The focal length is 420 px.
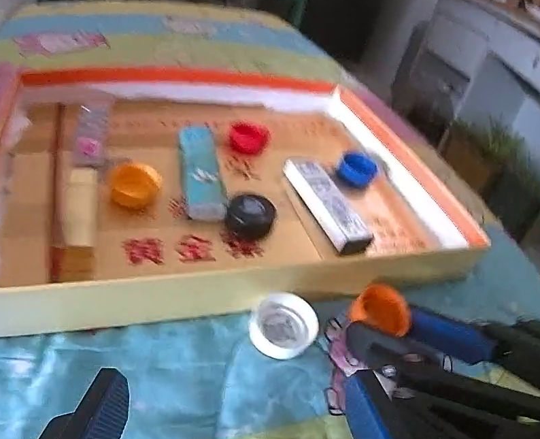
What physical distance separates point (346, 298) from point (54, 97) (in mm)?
276

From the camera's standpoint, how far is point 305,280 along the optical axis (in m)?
0.201

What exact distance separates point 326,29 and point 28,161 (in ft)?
7.764

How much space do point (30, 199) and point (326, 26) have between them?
7.830 ft

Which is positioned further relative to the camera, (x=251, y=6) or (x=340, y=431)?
(x=251, y=6)

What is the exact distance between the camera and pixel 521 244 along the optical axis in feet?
4.062

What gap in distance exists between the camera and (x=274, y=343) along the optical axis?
0.615 ft

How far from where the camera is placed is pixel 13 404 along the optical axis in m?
0.133

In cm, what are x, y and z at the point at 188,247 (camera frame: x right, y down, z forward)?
(-4.4, 1.5, 22.6)

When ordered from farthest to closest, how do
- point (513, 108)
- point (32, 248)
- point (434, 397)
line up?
point (513, 108)
point (32, 248)
point (434, 397)

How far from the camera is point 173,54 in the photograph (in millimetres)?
464

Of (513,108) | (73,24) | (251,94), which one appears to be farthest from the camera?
(513,108)

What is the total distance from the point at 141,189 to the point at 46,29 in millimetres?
417

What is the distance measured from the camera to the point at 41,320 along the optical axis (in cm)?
15.4

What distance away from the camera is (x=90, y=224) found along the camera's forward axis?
0.195 metres

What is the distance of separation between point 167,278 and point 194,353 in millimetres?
39

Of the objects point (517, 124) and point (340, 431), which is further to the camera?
point (517, 124)

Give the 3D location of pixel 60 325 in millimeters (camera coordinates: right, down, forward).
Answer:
(-91, 44, 161)

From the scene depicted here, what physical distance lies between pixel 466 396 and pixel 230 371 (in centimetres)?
10.1

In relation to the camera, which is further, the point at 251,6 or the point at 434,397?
the point at 251,6

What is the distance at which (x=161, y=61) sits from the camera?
17.28 inches

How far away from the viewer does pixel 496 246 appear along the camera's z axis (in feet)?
1.069

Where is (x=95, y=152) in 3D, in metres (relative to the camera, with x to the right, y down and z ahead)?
(-0.107, -0.044, 0.243)
